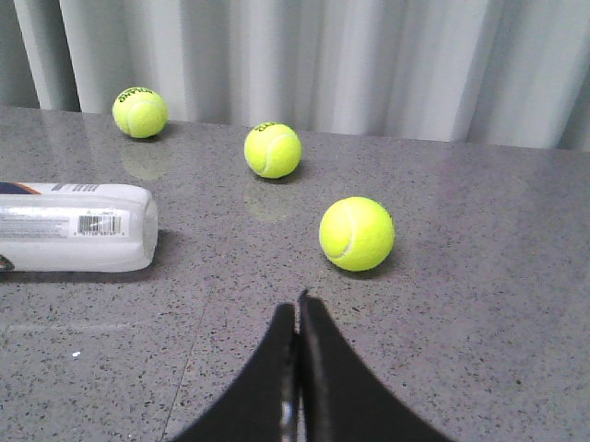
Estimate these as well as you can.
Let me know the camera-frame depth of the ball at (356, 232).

0.378 m

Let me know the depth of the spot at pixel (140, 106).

0.582 m

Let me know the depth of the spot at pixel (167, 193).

0.509 m

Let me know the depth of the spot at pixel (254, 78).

0.650 m

